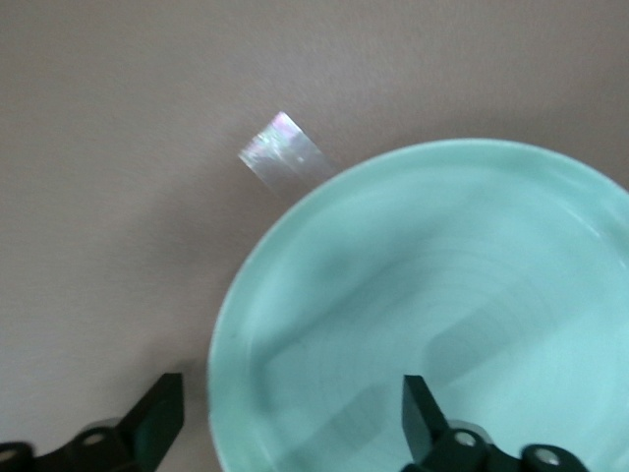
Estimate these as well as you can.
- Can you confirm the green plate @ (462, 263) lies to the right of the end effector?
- yes
